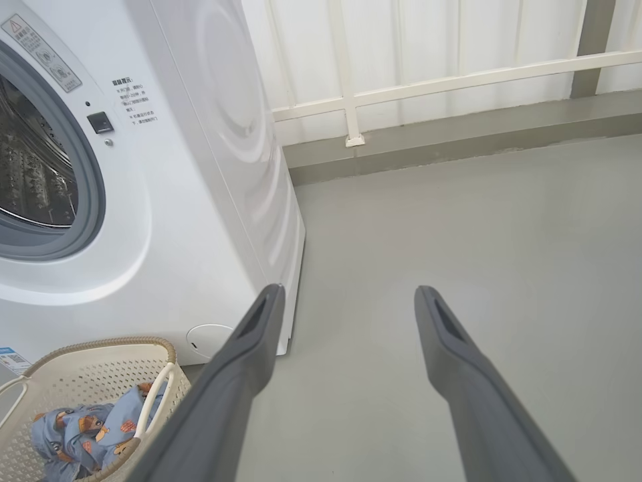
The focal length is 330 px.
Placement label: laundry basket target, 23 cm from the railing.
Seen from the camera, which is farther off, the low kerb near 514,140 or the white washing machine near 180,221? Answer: the low kerb
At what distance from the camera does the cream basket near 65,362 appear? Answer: 57.1 centimeters
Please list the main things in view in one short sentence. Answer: The photo shows a white washing machine, a basket holding blue patterned fabric, a white railing, a low ledge, a grey floor and two gripper fingers.
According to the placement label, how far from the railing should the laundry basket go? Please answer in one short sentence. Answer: The laundry basket should go 23 cm from the railing.
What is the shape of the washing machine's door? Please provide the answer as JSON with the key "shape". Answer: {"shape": "round"}
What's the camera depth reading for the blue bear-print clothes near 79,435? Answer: 46.7 centimeters
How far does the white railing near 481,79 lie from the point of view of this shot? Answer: 105.0 centimeters
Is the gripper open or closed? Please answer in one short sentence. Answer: The gripper is open.
